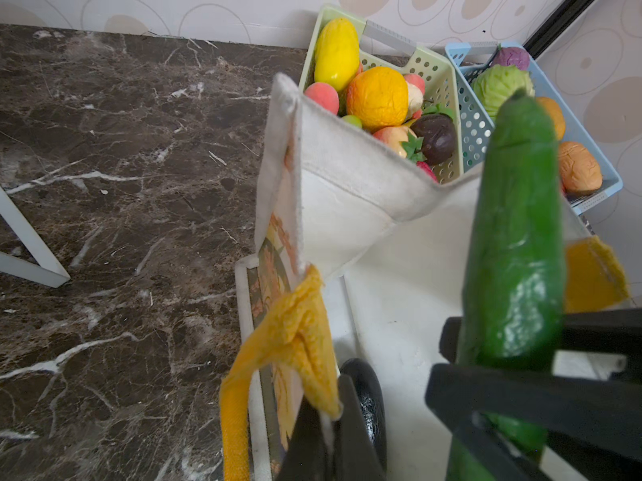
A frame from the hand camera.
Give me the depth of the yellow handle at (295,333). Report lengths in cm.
Roughly 7.6 centimeters.
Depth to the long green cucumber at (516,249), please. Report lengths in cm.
8.0 centimeters.
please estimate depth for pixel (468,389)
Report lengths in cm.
It's about 8.1 centimeters away.
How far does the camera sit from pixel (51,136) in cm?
It's about 29.1 centimeters away.
